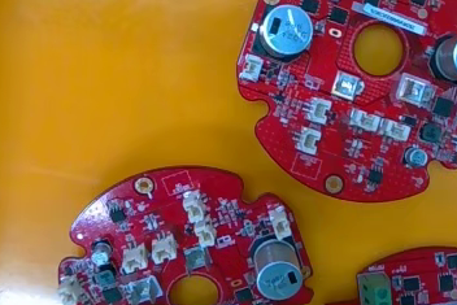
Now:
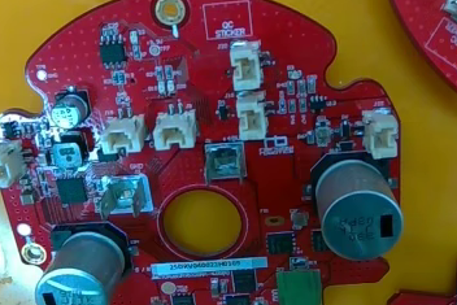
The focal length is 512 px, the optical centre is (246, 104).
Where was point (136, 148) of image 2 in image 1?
[144, 266]
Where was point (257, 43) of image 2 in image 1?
[197, 191]
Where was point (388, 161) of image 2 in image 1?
[289, 237]
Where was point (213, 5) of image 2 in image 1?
[167, 177]
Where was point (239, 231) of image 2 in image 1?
[217, 294]
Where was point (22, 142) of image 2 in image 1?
[77, 275]
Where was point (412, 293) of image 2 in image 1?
[332, 304]
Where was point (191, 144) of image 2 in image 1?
[174, 256]
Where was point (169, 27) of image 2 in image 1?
[146, 194]
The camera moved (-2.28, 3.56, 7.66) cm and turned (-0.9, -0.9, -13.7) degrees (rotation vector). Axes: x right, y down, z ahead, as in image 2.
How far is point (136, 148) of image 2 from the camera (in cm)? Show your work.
In image 1: (144, 266)
Lens distortion: small
Without the rotation = (144, 266) rotated by (0.9, 0.9, 13.7) degrees = (119, 229)
Shift in y = 229 − 148 = 81 px
Pixels from centre = 229 − 104 = 125 px
Depth = (focal length × move down − pixels from centre × move ahead) / shift = (512 × 3.56 − 125 × 7.66) / 81 = (1822.72 − 957.5) / 81 = 865.22 / 81 = 10.7 cm
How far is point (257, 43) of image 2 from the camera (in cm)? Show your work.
In image 1: (197, 191)
Lens distortion: small
Without the rotation = (197, 191) rotated by (0.9, 0.9, 13.7) degrees = (187, 170)
Shift in y = 170 − 43 = 127 px
Pixels from centre = 170 − 104 = 66 px
Depth = (focal length × move down − pixels from centre × move ahead) / shift = (512 × 3.56 − 66 × 7.66) / 127 = (1822.72 − 505.56) / 127 = 1317.16 / 127 = 10.4 cm
